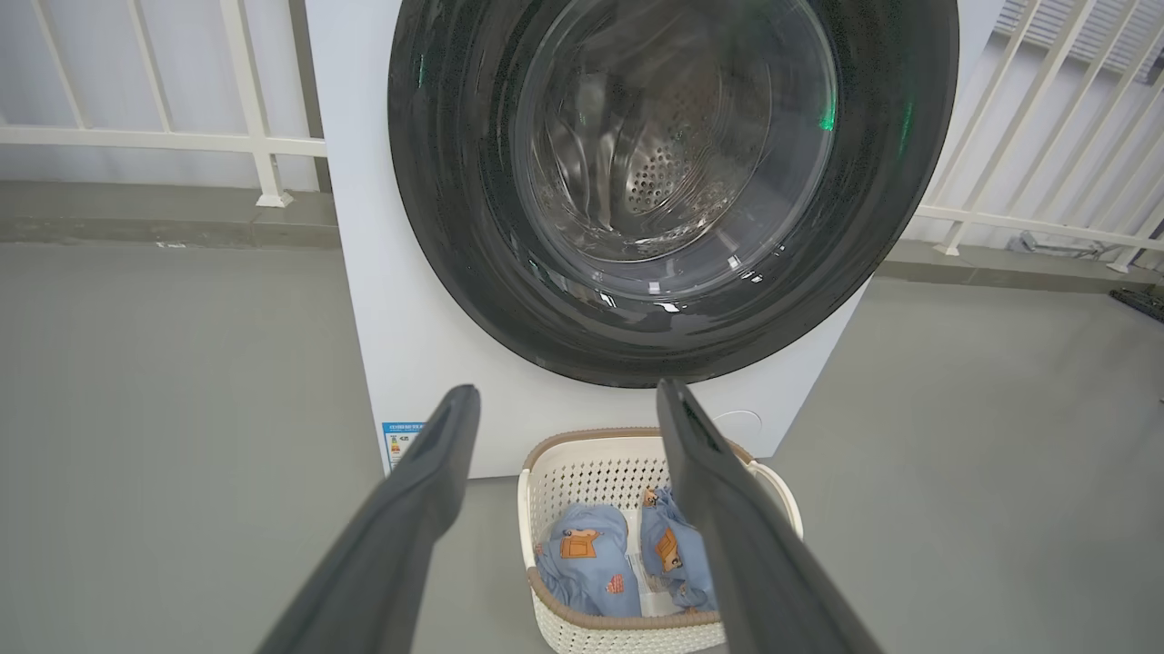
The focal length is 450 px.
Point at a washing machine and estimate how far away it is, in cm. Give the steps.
Position in the image: (632, 169)
Endpoints: (341, 238), (896, 238)
Size in the image = 896 - 341 = 555 px
True size ≈ 51.9 cm
Depth = focal length * true size / size in the image = 450 * 51.9 / 555 = 42.1 cm
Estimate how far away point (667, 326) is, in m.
0.467
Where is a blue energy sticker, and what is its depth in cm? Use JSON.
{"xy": [397, 428], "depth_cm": 50.8}
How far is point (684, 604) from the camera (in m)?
0.466
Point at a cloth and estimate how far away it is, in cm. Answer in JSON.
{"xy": [584, 566], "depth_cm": 46.3}
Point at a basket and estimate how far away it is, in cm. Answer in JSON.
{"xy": [592, 466], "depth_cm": 55.3}
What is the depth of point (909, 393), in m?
0.931
